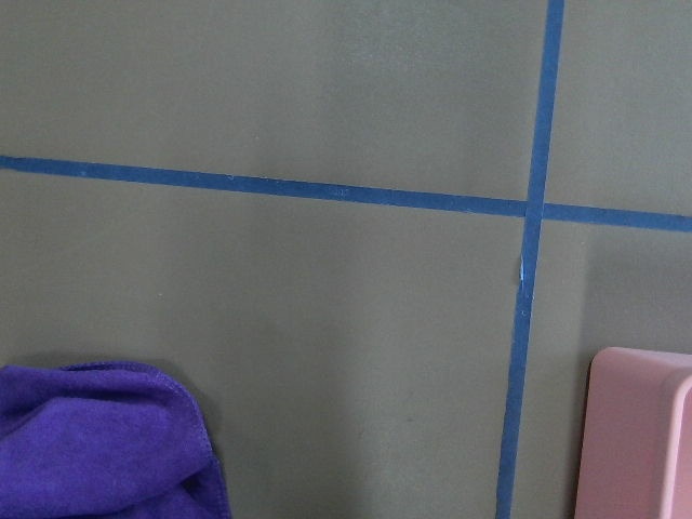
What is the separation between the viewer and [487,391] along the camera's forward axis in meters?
0.314

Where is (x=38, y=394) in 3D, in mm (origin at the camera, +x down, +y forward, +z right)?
(85, 312, -194)

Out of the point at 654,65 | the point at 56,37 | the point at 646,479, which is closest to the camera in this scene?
the point at 646,479

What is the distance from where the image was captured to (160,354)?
325 millimetres

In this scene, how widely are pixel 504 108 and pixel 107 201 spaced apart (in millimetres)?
260

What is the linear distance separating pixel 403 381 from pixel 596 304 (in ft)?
0.421

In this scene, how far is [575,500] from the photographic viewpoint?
312 mm

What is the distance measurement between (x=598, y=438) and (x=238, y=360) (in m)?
0.220

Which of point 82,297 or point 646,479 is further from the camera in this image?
point 82,297

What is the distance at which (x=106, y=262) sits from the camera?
32.6 cm

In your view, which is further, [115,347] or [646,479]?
[115,347]

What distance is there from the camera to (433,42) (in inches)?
12.28

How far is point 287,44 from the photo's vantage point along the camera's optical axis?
31.7cm

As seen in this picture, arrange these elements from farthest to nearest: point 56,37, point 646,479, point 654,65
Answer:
point 56,37 > point 654,65 > point 646,479

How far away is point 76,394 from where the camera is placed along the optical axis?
0.309 meters

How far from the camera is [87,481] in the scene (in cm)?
27.3

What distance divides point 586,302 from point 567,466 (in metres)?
0.104

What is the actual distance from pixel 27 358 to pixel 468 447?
294mm

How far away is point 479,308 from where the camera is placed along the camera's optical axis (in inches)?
12.34

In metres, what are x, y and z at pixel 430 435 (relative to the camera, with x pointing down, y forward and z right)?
(0.112, 0.316, 0.053)

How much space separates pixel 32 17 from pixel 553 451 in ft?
1.430

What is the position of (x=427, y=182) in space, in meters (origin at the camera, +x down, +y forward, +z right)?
(-0.048, 0.314, 0.050)

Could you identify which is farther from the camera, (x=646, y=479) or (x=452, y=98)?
(x=452, y=98)
